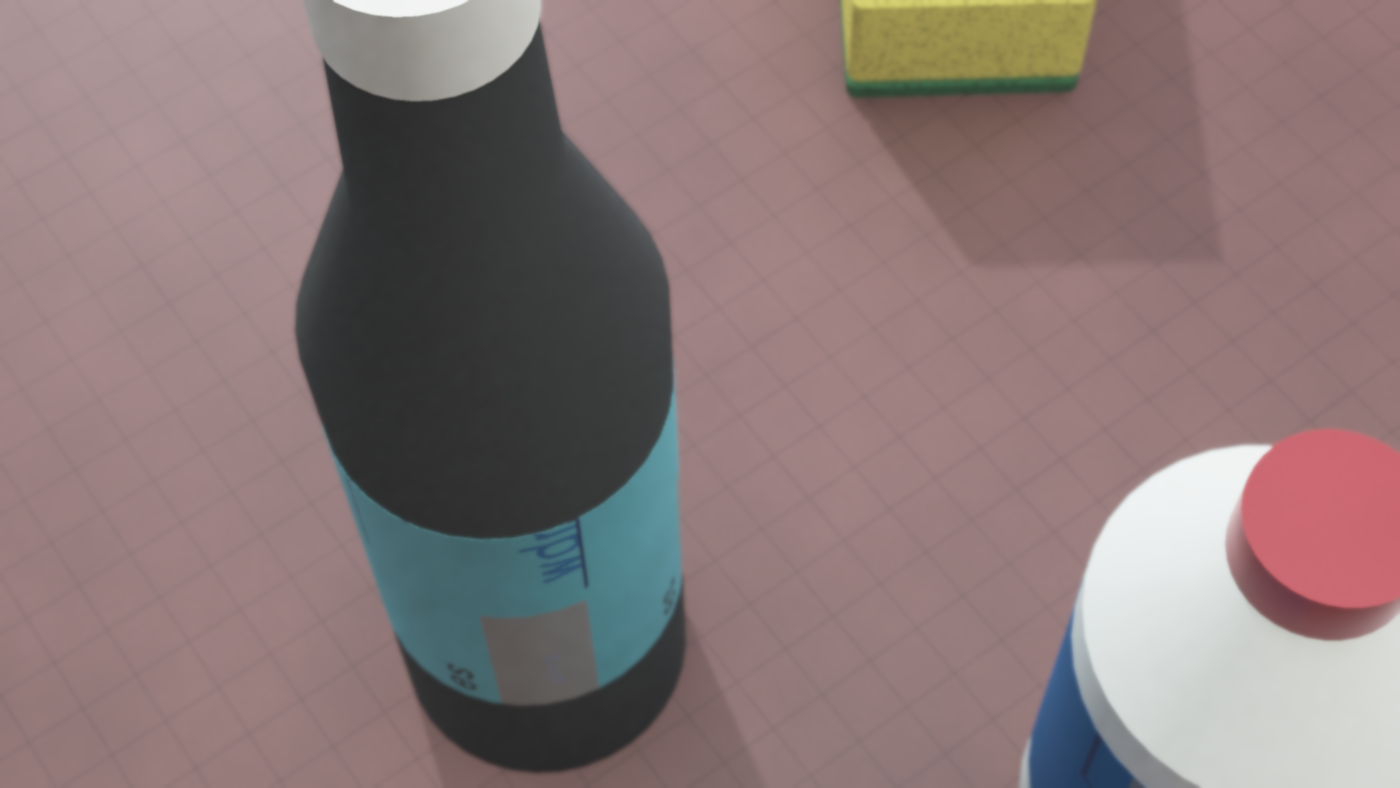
Operator: What's the depth of the bottle at pixel (495, 385) in this frame, in mm? Tell me briefly.
Robot: Roughly 329 mm from the viewpoint.
Operator: The spot at (1275, 292) is how far from the camera, in mm? Tell me briefly.
Robot: About 515 mm from the camera.
Operator: Are the camera and the spot at (606, 642) more than 220 mm apart? (yes/no)
Robot: Yes
Operator: What distance is the spot at (454, 666) from the camera at, in mm? Tell me briefly.
Robot: 416 mm, roughly.
Operator: Give me the range from the camera to the spot at (1258, 655). In mm, please. Answer in a sentence.
Robot: It's roughly 350 mm from the lens.
Operator: Estimate how far from the lens the spot at (175, 339) is. In mm, please. Tell me briefly.
Robot: 513 mm.
Operator: which is deeper the spot at (965, 242) or the spot at (590, 244)
Answer in a sentence.
Robot: The more distant is the spot at (965, 242).
